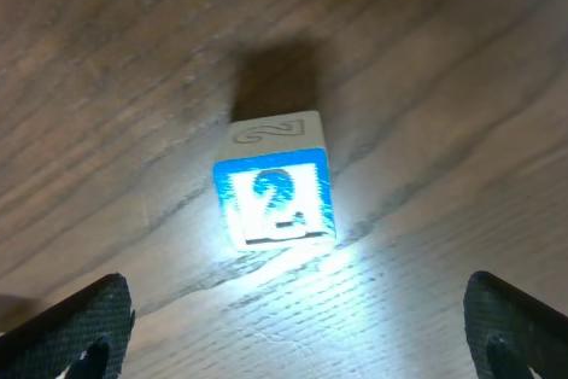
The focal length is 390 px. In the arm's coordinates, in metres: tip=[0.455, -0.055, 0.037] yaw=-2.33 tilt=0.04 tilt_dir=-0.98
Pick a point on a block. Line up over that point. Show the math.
Block: at (269, 171)
Spot straight below the gripper: (291, 207)
Offset right in the picture: about -0.006 m
Offset up in the picture: about 0.028 m
Picture right, in the arm's axes = (cos(yaw), sin(yaw)) = (cos(-2.33), sin(-2.33)) = (-0.688, -0.725)
Picture up, in the arm's axes = (-sin(yaw), cos(yaw)) = (0.725, -0.688)
Move = offset right * picture right + offset up * picture up = -0.006 * (-0.688, -0.725) + 0.028 * (0.725, -0.688) = (0.024, -0.015) m
New position = tip + move = (0.455, -0.055) + (0.024, -0.015) = (0.479, -0.070) m
Distance to move = sqrt(0.024^2 + (-0.015)^2) = 0.028 m
Lined up to begin with (within 0.02 m)? 0.028 >= 0.02, so no
